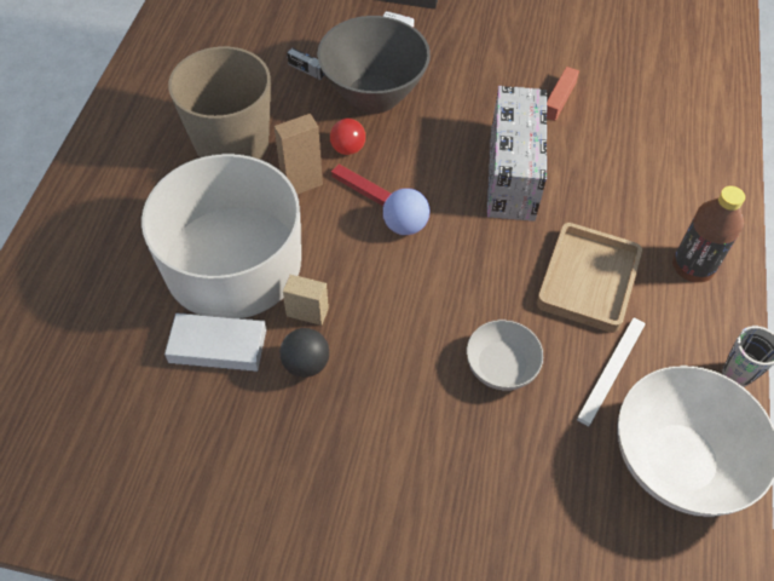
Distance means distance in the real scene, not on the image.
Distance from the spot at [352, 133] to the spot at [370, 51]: 7.9 inches
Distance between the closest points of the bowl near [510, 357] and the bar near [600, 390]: 2.9 inches
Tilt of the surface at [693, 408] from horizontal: 40 degrees
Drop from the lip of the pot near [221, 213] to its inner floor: 4.4 inches
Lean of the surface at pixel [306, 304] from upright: 0 degrees
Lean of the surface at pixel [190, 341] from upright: 90 degrees
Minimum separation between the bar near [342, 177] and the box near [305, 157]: 0.8 inches
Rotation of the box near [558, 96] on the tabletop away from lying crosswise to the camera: 63 degrees
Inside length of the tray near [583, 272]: 5.5 inches
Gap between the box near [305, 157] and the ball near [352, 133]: 1.7 inches
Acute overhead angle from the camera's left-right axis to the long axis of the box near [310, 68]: 33 degrees
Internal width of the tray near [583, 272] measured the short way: 4.3 inches
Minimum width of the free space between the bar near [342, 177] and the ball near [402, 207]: 0.5 inches
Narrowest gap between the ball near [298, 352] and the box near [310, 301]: 1.2 inches
